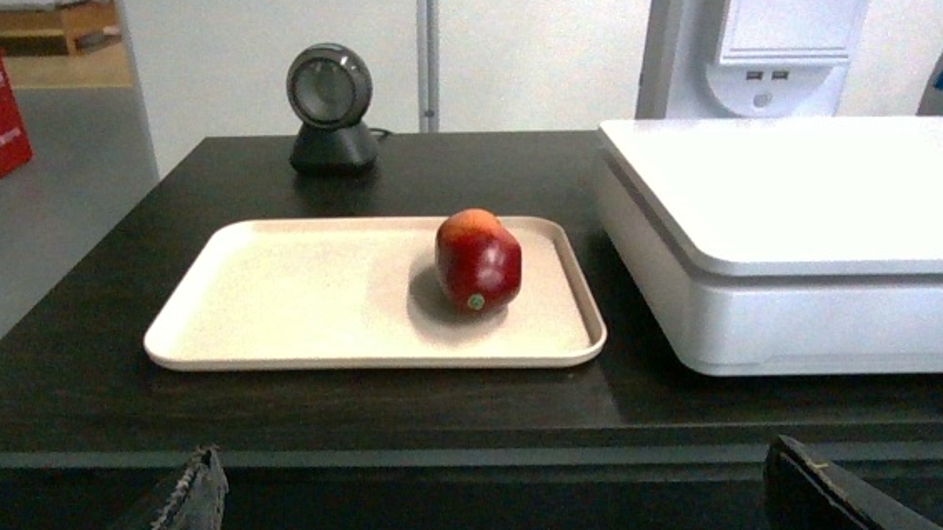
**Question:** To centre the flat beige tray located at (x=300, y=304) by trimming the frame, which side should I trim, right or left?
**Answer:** right

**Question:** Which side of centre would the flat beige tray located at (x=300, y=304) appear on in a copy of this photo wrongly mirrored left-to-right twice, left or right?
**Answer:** left

